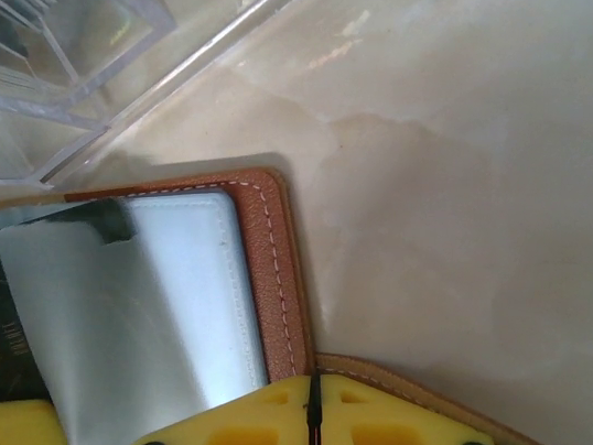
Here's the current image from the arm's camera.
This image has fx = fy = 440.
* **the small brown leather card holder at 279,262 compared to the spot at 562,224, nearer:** spot at 562,224
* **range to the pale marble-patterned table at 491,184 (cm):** 6.9
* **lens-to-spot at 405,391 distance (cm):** 8.2
